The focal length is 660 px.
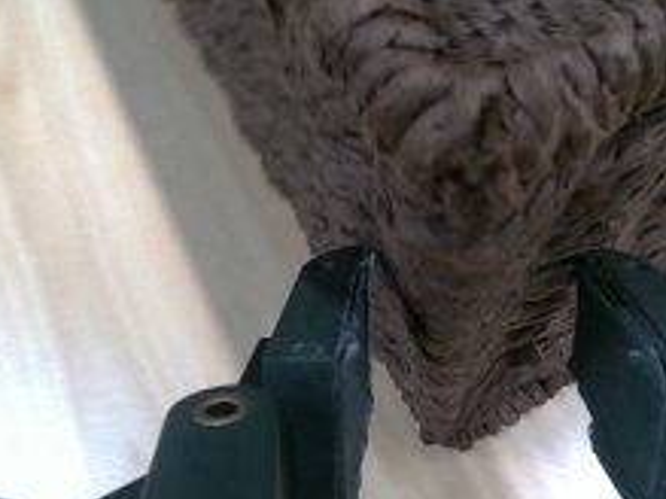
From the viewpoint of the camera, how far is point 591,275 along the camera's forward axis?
88 mm

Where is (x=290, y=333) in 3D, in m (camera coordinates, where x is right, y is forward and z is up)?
(-0.005, 0.077, -0.010)

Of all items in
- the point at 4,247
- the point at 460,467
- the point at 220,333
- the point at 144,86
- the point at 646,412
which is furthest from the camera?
the point at 144,86

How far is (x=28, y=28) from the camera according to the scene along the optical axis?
258 mm

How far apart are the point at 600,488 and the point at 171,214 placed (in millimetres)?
143

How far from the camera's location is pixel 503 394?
0.14 m

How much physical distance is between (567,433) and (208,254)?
0.11 meters

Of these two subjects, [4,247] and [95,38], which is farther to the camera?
[95,38]

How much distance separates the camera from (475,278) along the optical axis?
0.256 feet

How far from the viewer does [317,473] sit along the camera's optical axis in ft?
0.24

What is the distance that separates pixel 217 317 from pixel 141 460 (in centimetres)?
4.1

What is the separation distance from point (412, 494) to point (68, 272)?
12.0cm

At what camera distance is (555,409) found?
0.16 meters

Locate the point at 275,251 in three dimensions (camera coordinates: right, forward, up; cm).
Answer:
(-1.6, 19.6, 0.0)

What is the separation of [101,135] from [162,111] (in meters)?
0.02

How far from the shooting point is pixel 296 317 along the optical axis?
0.265 ft

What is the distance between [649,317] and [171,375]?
0.14 meters

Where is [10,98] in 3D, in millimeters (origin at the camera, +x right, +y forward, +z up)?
(-110, 243, 52)

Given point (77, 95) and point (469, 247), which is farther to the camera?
point (77, 95)

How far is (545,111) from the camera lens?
66 mm

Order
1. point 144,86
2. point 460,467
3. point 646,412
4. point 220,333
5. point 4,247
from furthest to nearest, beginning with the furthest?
point 144,86 > point 4,247 > point 220,333 > point 460,467 > point 646,412

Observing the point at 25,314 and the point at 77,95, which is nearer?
the point at 25,314

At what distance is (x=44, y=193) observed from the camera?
0.22 metres
